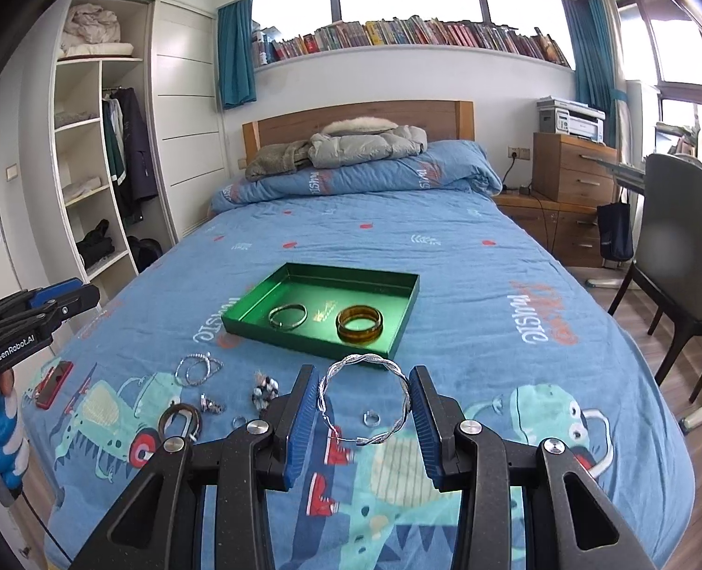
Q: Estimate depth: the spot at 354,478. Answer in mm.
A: ~246 millimetres
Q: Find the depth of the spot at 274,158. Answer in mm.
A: ~1402 millimetres
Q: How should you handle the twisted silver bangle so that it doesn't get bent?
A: Grip it gently, without squeezing hard.
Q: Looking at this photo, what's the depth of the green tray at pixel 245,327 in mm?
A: ~448 millimetres
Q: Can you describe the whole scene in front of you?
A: You are in a bedroom, facing a bed with blue cartoon-patterned bedding and a wooden headboard. Several pieces of jewelry lie on the bed, some of them in a shallow green box. Around the bed are an open wardrobe, a row of books below the windows, wooden drawers and a chair.
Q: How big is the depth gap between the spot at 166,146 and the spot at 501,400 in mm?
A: ~1010 millimetres
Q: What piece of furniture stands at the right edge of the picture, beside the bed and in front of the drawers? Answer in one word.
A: Chair
